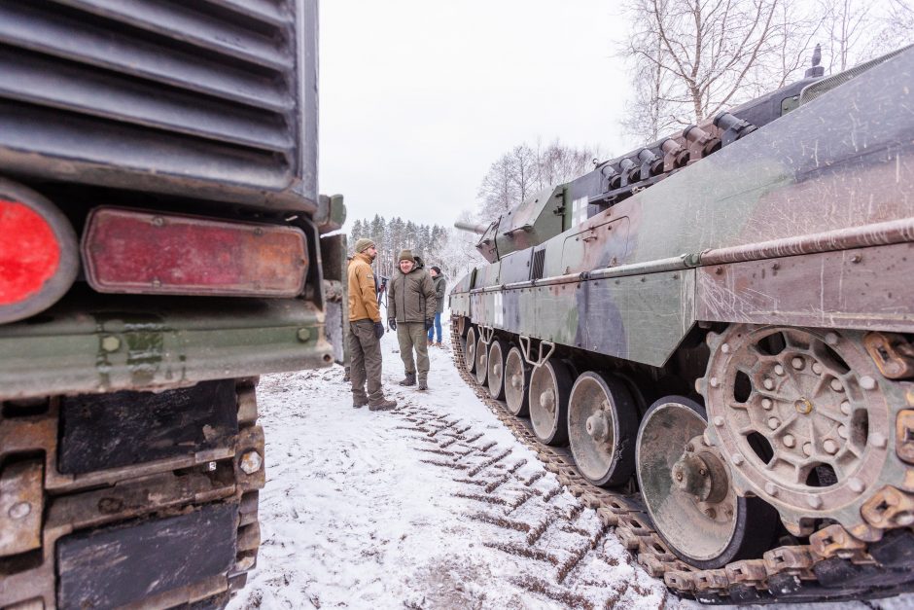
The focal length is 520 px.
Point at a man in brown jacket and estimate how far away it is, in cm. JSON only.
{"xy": [365, 331], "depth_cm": 468.6}
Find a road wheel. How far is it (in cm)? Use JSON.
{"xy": [696, 489], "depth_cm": 208.4}
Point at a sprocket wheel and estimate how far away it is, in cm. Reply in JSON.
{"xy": [799, 418], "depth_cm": 154.4}
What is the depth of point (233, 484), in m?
1.325
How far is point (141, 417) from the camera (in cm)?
120.0
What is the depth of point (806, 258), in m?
1.445
